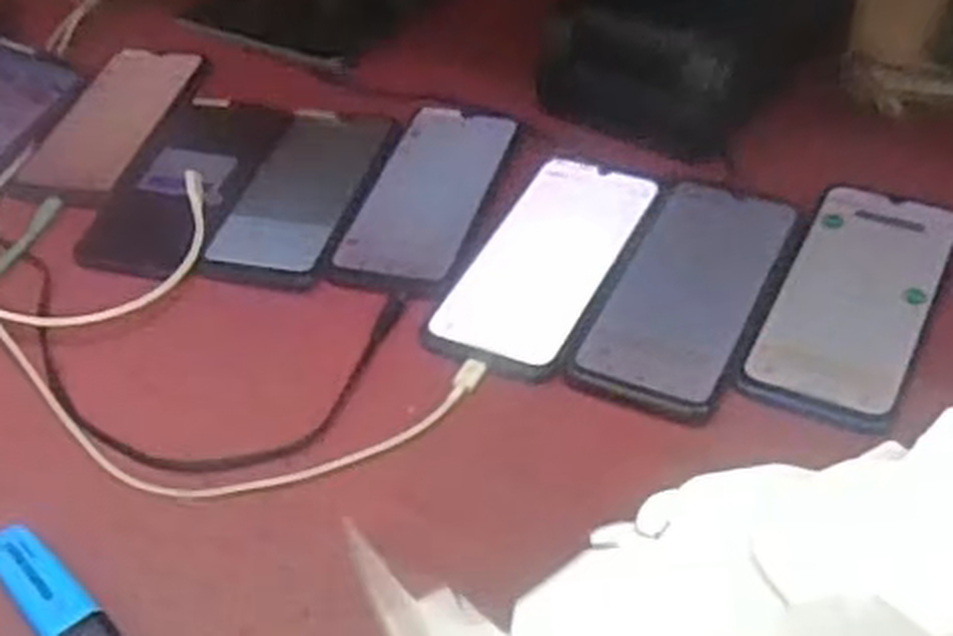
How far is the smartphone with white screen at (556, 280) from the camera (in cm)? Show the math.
Edges: (597, 164), (479, 360)
Physical size across the line of sight ≈ 12.8 cm
Size in pixels = sqrt((597 - 479)^2 + (360 - 164)^2) = 229 px
Focal length ≈ 1130 px
Depth = focal length * physical size / size in pixels = 1130 * 12.8 / 229 = 63.2 cm
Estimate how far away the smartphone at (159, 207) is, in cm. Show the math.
Edges: (243, 103), (120, 274)
Physical size across the line of sight ≈ 13.2 cm
Size in pixels = sqrt((243 - 120)^2 + (274 - 103)^2) = 211 px
Depth = focal length * physical size / size in pixels = 1130 * 13.2 / 211 = 70.7 cm
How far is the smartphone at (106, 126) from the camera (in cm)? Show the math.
Edges: (163, 53), (38, 198)
Physical size across the line of sight ≈ 12.9 cm
Size in pixels = sqrt((163 - 38)^2 + (198 - 53)^2) = 191 px
Depth = focal length * physical size / size in pixels = 1130 * 12.9 / 191 = 76.3 cm
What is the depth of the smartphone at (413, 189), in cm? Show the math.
Edges: (476, 112), (378, 288)
Physical size across the line of sight ≈ 12.1 cm
Size in pixels = sqrt((476 - 378)^2 + (288 - 112)^2) = 201 px
Depth = focal length * physical size / size in pixels = 1130 * 12.1 / 201 = 68.0 cm
